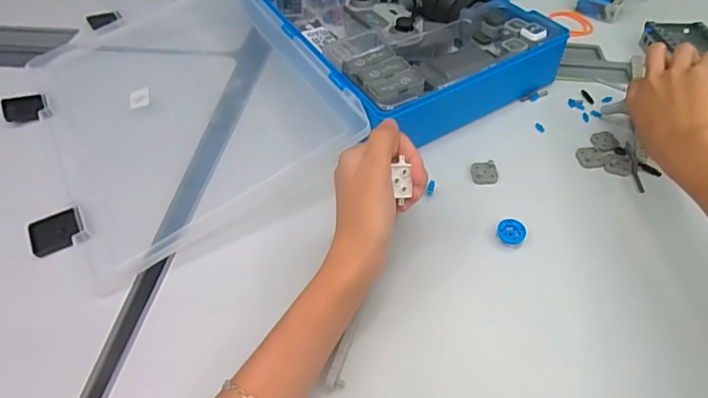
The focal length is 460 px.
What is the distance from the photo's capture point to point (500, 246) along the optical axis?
0.40 metres

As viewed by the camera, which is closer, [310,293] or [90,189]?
[310,293]

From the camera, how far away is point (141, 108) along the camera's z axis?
0.51m

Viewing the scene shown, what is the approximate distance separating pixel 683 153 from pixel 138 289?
0.45 meters

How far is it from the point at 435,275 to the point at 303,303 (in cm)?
13.0

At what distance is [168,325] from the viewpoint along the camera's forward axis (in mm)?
370

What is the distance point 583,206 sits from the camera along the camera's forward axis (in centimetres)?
41.8

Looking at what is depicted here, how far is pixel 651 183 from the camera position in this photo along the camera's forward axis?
0.43 meters

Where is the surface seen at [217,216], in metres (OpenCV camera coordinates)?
(-0.112, 0.014, 0.406)

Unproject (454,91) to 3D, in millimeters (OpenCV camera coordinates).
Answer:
(102, -107, 447)

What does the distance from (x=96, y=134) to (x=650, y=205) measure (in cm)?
55.3

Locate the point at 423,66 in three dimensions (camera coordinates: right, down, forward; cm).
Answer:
(7.9, -14.7, 49.9)

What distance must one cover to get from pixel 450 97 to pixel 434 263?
0.17 metres

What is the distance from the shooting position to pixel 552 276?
373 millimetres

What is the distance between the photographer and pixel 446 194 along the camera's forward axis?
433 millimetres

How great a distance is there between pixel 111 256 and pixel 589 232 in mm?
410

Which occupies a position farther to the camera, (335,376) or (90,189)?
(90,189)

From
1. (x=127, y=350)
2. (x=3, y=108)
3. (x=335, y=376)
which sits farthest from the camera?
(x=3, y=108)

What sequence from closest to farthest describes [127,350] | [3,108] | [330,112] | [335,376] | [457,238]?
1. [335,376]
2. [127,350]
3. [457,238]
4. [330,112]
5. [3,108]

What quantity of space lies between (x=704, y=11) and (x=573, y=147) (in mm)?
425

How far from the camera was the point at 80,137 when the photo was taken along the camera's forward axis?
49.4 centimetres

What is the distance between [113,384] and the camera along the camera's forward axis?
1.130 ft

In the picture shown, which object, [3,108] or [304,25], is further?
[304,25]
